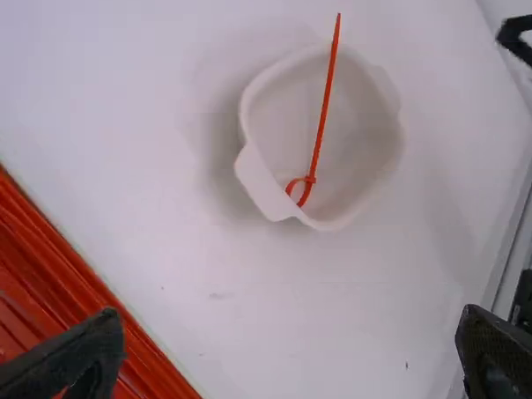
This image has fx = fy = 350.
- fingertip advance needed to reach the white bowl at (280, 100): 27.0 cm
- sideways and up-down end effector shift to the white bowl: Left: 0.9 cm, then up: 1.3 cm
